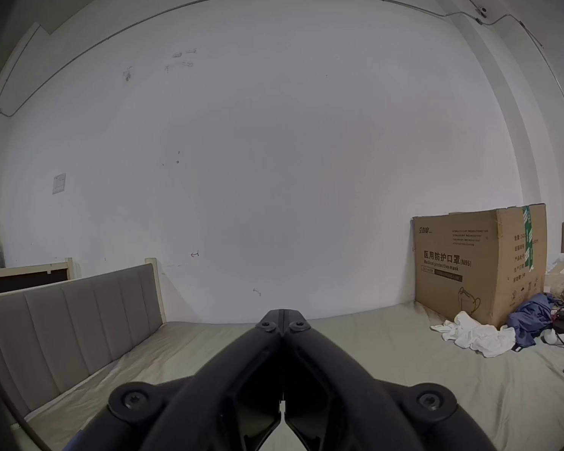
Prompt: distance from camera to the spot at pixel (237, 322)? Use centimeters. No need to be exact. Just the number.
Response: 111

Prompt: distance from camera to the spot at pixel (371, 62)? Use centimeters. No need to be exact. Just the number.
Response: 113

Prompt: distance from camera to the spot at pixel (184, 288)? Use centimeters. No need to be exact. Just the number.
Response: 112

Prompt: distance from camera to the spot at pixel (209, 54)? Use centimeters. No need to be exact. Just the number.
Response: 115

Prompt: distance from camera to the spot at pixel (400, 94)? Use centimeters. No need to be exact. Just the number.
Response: 112

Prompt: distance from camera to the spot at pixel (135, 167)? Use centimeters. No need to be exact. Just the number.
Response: 114

